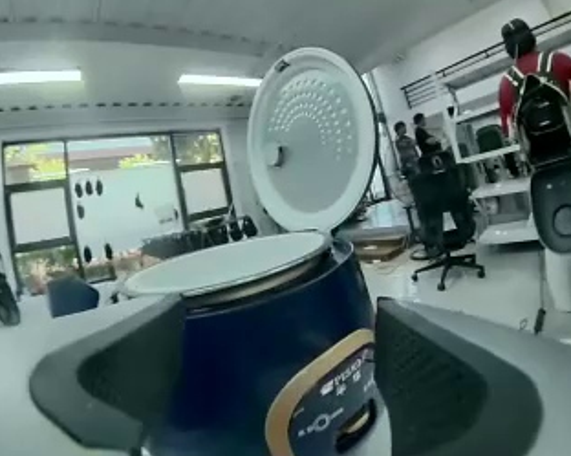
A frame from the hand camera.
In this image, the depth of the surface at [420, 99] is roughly 601 cm.
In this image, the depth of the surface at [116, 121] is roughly 337 cm.
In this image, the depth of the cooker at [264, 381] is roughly 19 cm.
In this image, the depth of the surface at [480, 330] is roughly 6 cm.
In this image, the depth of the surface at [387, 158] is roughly 665 cm.
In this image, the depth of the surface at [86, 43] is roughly 168 cm.
